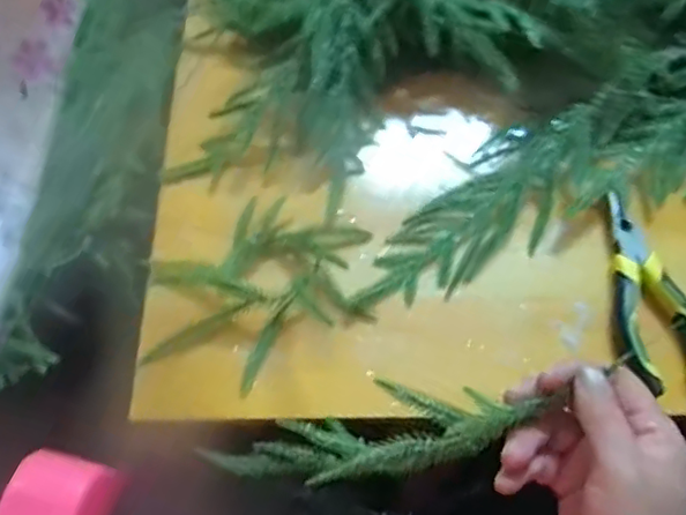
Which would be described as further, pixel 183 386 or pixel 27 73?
pixel 183 386

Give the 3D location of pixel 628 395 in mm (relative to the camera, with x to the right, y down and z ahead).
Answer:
(145, 70, 343)

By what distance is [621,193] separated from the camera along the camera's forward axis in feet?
1.600

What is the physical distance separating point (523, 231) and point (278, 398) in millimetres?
208

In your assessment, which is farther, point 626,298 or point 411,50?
point 411,50

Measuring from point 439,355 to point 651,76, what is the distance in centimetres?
27.9

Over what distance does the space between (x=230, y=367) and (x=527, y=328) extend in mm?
195

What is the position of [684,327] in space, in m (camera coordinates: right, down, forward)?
(0.221, 0.045, 0.438)

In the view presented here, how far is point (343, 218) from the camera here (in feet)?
1.595

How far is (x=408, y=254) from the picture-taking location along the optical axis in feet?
1.542

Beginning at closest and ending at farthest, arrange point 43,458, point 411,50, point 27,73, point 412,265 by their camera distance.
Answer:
point 27,73 < point 43,458 < point 412,265 < point 411,50

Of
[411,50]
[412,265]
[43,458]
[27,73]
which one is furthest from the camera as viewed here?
[411,50]

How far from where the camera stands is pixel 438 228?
0.476 m

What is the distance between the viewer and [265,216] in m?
0.468

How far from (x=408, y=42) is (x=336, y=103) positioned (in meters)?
0.081

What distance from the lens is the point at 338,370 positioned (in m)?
0.441

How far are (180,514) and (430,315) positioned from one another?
0.208 meters

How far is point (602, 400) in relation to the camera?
0.333 meters

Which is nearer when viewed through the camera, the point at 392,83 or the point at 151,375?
the point at 151,375

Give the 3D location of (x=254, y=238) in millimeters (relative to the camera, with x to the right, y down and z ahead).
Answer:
(-61, -13, 467)

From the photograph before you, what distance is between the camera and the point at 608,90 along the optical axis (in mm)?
483

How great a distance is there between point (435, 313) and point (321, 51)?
7.90 inches

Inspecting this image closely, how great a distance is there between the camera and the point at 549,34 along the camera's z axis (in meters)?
0.487
